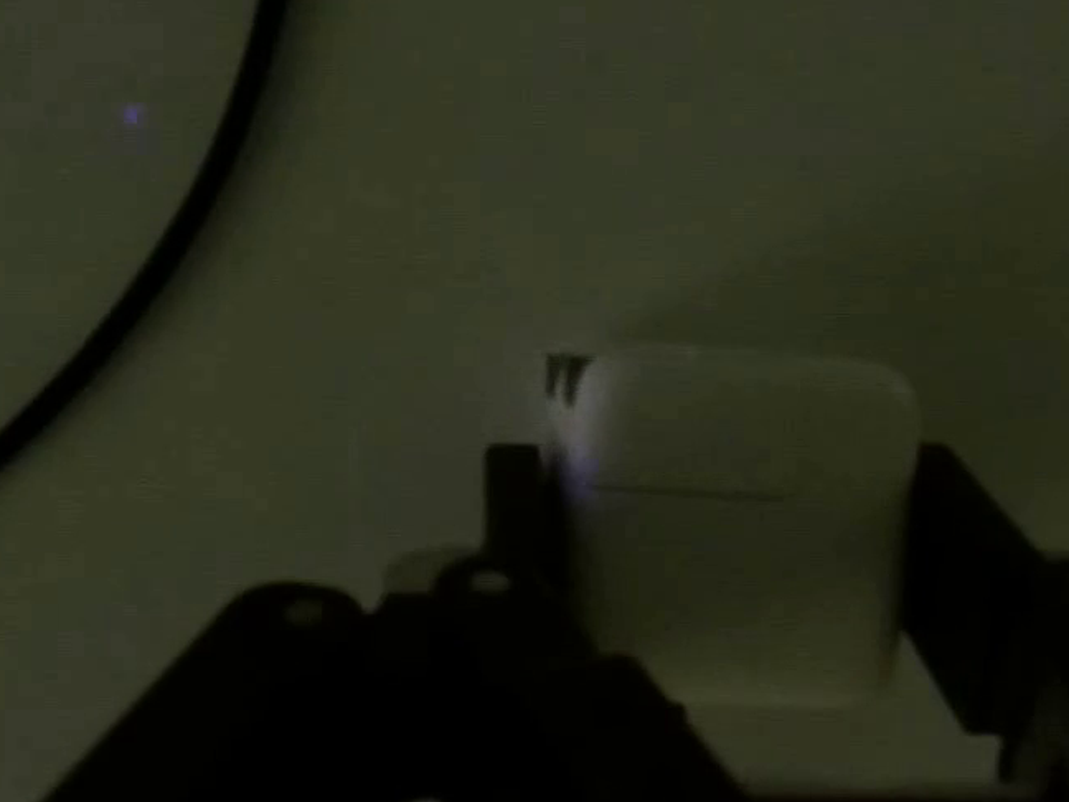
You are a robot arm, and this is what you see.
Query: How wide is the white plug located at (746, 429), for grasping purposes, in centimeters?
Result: I'd put it at 4.0 centimeters.
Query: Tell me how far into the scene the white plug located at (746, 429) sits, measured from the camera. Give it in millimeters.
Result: The white plug located at (746, 429) sits about 142 millimeters away.
